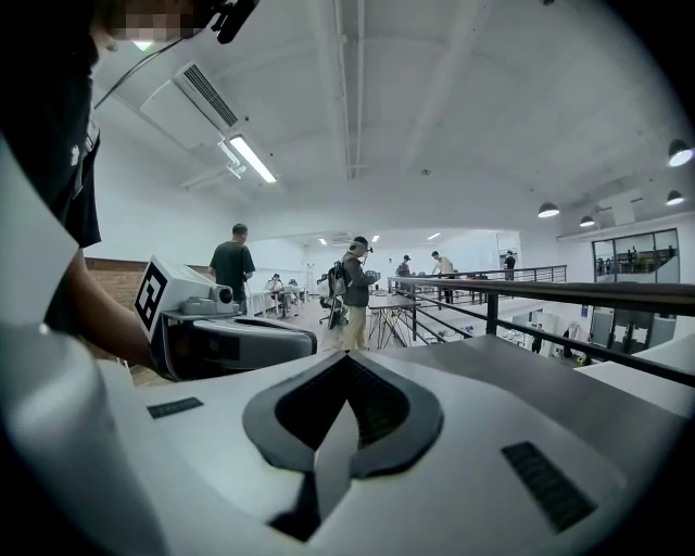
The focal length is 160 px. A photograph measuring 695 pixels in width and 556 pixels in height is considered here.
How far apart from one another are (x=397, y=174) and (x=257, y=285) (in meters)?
4.986

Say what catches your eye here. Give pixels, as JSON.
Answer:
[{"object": "person", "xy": [352, 288]}]

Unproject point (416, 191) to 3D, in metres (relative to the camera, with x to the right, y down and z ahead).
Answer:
(1.607, -1.926, 3.487)

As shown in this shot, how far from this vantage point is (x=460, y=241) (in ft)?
15.932

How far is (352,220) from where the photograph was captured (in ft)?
12.001

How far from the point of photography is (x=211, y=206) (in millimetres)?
2824

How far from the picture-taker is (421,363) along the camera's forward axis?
1.913 ft

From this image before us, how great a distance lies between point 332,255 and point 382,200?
2.597 m

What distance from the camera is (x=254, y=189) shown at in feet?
11.494

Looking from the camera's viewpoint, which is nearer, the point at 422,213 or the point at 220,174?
the point at 220,174

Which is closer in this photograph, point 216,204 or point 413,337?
point 413,337

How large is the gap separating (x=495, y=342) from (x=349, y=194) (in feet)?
12.384

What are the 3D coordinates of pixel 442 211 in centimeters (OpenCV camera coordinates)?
(223.9, -148.0, 346.8)

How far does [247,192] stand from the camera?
134.39 inches

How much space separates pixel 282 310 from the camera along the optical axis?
482.4 centimetres

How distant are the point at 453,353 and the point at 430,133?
3.513m

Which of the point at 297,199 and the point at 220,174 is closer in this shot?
the point at 220,174

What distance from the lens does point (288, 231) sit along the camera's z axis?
3.777 m
